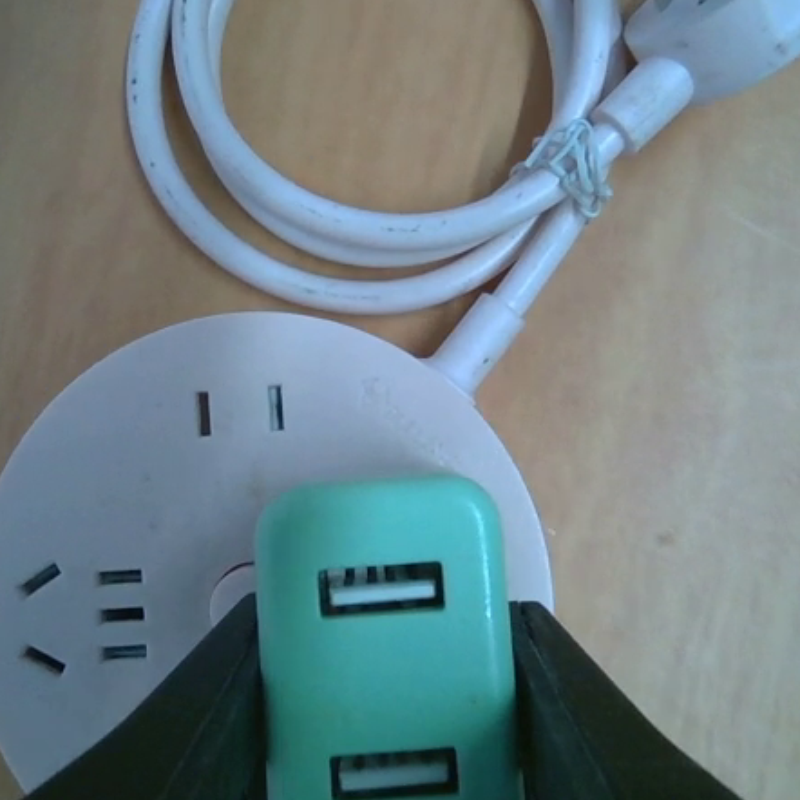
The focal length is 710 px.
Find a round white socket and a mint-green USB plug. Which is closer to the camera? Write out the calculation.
Round white socket: at (136, 485), depth ≈ 11.9 cm
Mint-green USB plug: at (386, 652), depth ≈ 7.1 cm
Compare the depths: 7.1 < 11.9
Closer to the camera: mint-green USB plug
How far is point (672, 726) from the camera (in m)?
0.143
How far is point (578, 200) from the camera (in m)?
0.135
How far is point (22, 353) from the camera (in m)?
0.154
